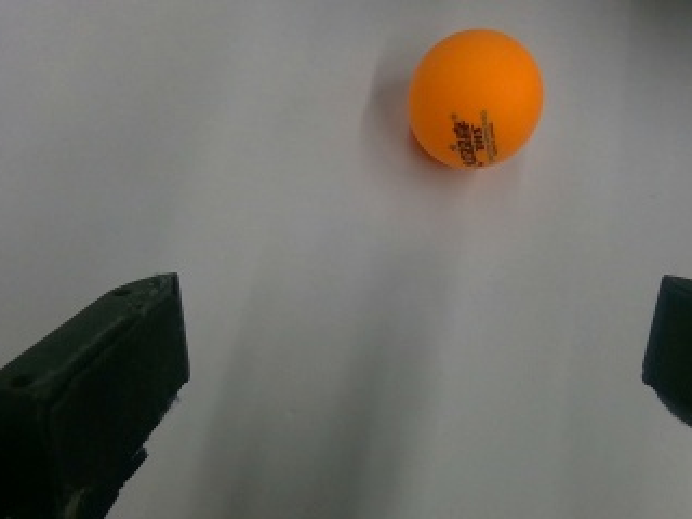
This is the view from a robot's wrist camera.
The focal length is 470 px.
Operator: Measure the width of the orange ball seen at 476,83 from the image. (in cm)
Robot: 3.7
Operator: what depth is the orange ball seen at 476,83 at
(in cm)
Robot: 12.4
